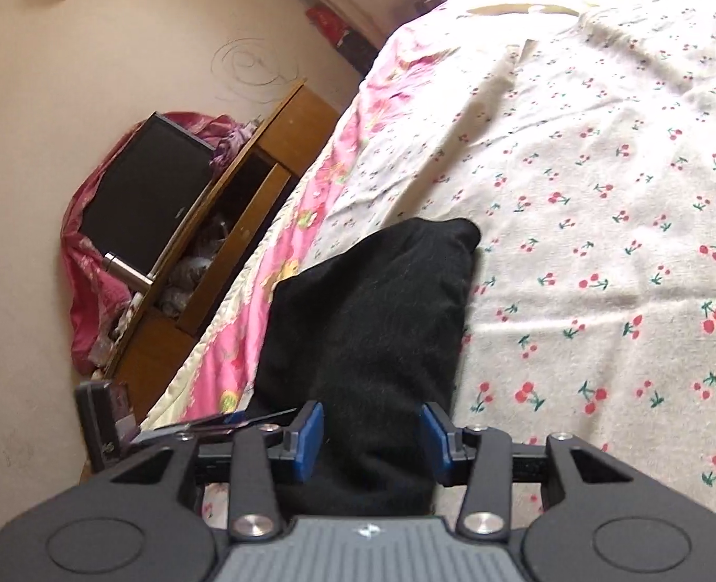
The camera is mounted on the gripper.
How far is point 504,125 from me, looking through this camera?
That's 34.6 cm.
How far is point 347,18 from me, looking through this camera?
That's 183.7 cm.
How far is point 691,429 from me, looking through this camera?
That's 11.0 cm.
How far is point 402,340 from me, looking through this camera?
That's 22.8 cm.
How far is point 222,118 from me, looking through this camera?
That's 154.4 cm.
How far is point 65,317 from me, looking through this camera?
That's 120.6 cm.
